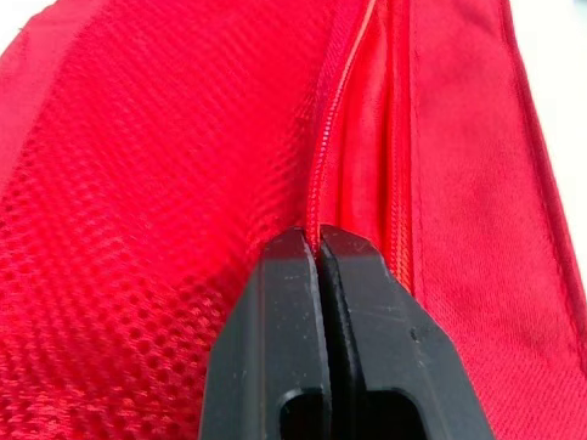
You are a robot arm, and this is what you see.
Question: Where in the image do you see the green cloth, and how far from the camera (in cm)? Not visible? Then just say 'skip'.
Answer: skip

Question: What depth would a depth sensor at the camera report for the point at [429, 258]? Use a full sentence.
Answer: The photo places the point at [429, 258] at a depth of 11.0 cm.

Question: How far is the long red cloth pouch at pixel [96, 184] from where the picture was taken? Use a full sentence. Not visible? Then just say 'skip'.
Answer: The camera is separated from the long red cloth pouch at pixel [96, 184] by 11.8 cm.

